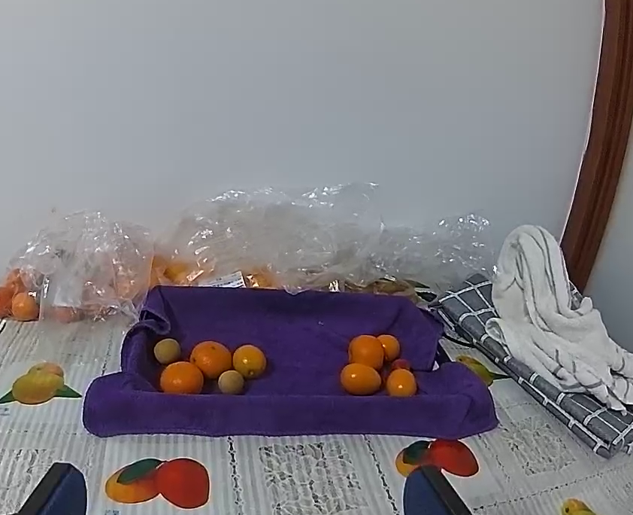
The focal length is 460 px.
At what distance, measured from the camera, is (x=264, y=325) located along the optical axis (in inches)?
21.49

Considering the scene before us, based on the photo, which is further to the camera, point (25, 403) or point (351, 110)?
point (351, 110)

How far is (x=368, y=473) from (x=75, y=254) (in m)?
0.415

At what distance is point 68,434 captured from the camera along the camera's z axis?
340 mm

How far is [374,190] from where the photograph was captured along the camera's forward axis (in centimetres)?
59.3

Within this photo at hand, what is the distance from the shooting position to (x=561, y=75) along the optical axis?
663mm

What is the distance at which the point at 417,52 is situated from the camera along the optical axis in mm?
603

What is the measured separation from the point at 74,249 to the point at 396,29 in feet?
1.688

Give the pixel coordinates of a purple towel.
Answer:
[291, 407]

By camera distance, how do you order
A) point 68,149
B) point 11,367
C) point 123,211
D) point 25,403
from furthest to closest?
point 123,211 > point 68,149 > point 11,367 > point 25,403

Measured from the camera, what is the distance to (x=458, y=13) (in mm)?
589

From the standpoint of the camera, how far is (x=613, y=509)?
0.334 m

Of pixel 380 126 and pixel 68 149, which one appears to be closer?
pixel 68 149

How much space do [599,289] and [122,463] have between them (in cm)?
82.3

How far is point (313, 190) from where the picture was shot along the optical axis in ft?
1.988

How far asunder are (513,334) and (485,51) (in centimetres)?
41.4

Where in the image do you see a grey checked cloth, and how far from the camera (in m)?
[600,423], 0.417 m

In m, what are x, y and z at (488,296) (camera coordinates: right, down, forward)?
(0.246, 0.047, 0.628)

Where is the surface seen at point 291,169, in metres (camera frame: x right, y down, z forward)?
(-0.032, -0.122, 0.633)
